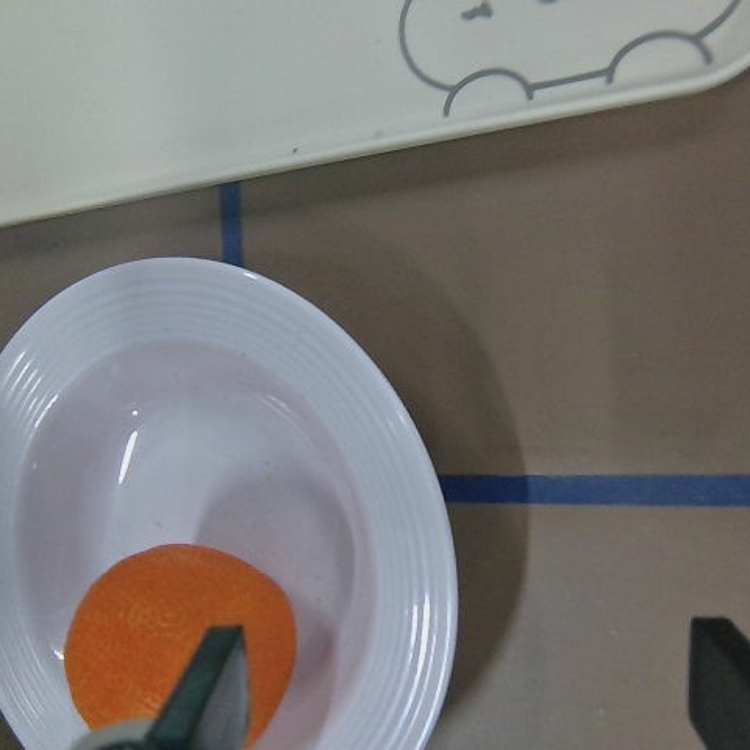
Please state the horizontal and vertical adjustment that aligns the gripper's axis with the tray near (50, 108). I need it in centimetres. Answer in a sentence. To line the gripper up with the tray near (50, 108), it should move 17.1 cm to the left and 15.7 cm up.
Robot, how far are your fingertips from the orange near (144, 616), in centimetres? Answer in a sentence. Measured from the fingertips, the orange near (144, 616) is 12.1 cm away.
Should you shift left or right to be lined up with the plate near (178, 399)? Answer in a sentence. To reach the plate near (178, 399), the hand has to go left.
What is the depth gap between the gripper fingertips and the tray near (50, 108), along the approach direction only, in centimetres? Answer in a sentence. Moving straight along its axis, the tool tip reaches the level of the tray near (50, 108) after 17.7 cm.
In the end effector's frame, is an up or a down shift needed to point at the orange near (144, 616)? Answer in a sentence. In gripper coordinates, pointing straight at the orange near (144, 616) requires the gripper to move down.
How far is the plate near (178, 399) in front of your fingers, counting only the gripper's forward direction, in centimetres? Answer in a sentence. For the fingertips to be even with the plate near (178, 399), the arm must advance 12.9 cm.
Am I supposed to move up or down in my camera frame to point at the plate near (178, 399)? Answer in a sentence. To be aimed dead at the plate near (178, 399), I should move in my camera view up.
